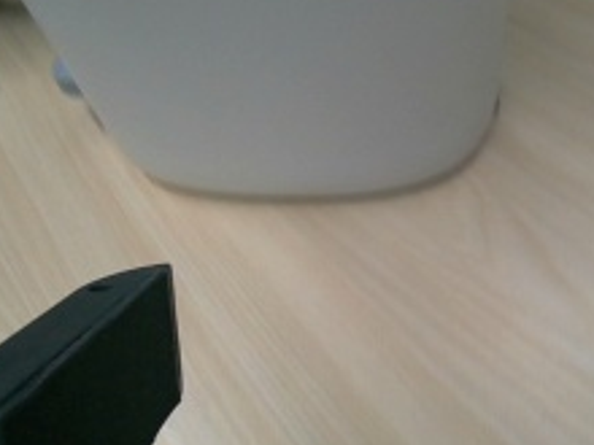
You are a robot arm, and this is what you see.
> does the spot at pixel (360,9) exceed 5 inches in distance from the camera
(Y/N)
Y
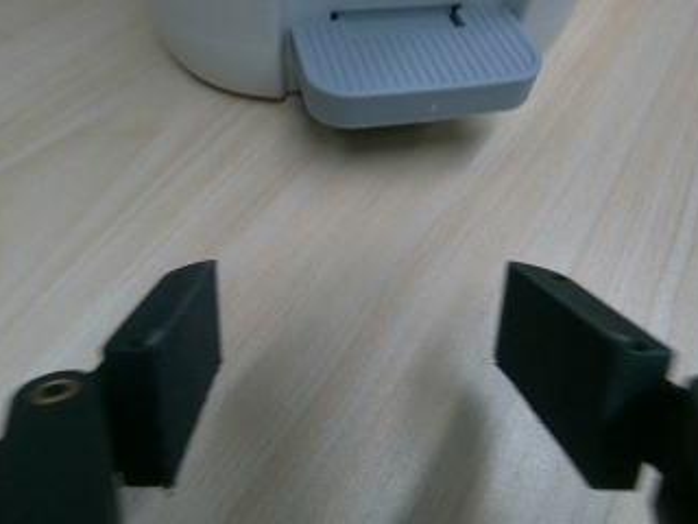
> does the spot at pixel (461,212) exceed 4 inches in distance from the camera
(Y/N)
Y
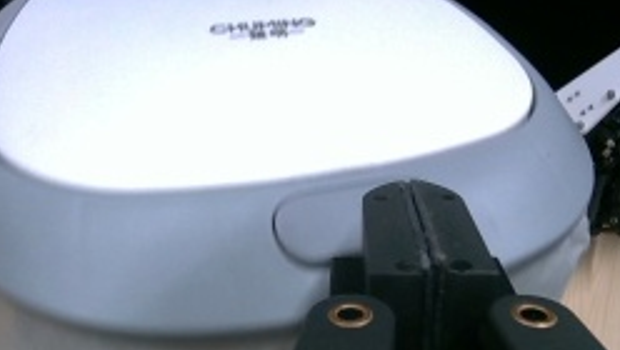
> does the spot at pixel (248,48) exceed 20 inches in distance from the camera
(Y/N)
N
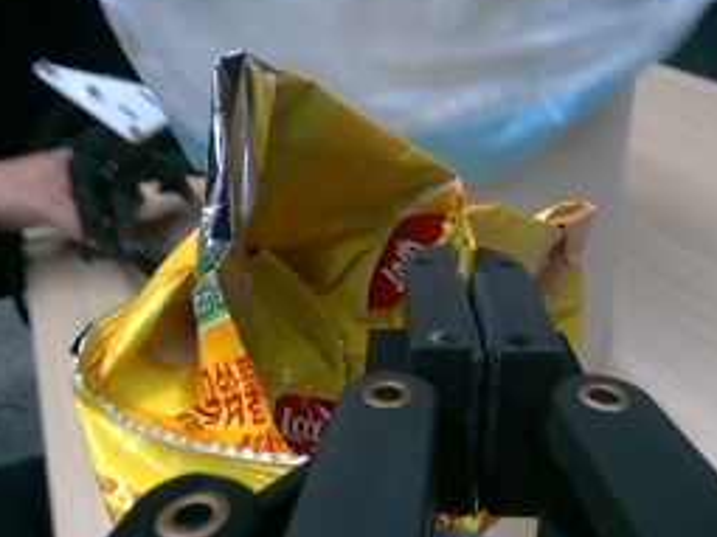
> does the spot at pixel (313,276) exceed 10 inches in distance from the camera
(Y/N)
N
